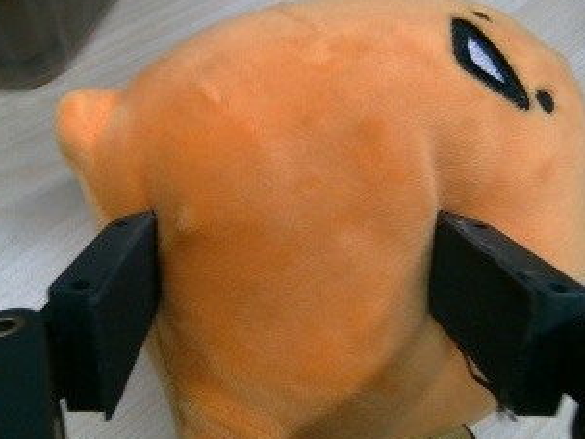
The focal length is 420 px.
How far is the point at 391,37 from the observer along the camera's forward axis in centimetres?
10.3

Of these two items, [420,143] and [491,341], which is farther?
[420,143]

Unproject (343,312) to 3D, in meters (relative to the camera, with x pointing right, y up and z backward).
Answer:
(0.011, -0.021, -0.093)

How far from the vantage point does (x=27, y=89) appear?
180 millimetres

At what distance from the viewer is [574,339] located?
69 millimetres

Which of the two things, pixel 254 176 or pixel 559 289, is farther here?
pixel 254 176

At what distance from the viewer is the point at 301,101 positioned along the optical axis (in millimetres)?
96

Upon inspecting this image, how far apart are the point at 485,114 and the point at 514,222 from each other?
1.05 inches

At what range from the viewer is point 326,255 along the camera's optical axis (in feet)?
0.304

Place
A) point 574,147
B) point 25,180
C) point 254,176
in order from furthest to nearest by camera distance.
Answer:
1. point 25,180
2. point 574,147
3. point 254,176

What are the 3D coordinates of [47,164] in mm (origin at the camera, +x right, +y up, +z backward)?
(-103, 23, -167)

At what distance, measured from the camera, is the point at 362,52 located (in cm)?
10.0

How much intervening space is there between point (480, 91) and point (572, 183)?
35mm

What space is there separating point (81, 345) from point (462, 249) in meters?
0.072

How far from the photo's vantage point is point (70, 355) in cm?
6.3

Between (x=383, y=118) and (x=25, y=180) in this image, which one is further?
(x=25, y=180)

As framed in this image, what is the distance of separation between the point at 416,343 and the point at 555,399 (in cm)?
3.0

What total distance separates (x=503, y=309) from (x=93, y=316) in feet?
0.222

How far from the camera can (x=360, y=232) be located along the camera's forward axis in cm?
9.4

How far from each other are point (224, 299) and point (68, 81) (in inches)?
6.03

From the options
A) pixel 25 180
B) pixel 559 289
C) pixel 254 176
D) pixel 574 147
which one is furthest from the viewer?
pixel 25 180

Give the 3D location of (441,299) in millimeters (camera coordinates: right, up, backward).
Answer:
(32, -18, -95)

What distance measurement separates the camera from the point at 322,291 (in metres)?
0.093
